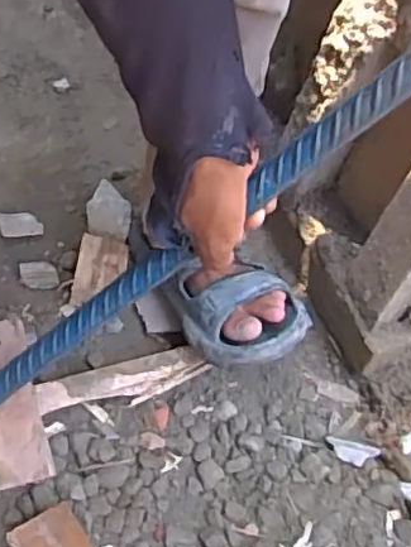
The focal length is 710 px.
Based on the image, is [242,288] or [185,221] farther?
[242,288]

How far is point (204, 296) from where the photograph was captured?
0.69 m

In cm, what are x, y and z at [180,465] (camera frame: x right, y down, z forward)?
(-2.7, 19.1, 70.2)

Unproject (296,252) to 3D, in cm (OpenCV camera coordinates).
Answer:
(9.9, -2.4, 82.5)

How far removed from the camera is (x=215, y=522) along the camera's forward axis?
67.5 centimetres

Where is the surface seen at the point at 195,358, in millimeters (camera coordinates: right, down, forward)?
(-12, 87, 732)

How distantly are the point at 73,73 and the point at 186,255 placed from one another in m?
0.57

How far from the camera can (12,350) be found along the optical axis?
63.3 cm

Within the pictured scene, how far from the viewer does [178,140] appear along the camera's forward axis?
0.41 meters

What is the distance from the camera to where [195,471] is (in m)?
0.70

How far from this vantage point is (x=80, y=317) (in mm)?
549

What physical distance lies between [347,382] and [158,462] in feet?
0.74

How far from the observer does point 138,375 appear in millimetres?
706

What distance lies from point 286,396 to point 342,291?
12.5 centimetres

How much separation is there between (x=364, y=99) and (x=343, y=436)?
389 mm

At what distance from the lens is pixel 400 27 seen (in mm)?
594

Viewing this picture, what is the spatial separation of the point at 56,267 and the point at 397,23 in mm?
427

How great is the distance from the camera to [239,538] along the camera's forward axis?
2.194 feet

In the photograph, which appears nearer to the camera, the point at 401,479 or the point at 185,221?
the point at 185,221

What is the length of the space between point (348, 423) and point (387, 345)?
0.300ft
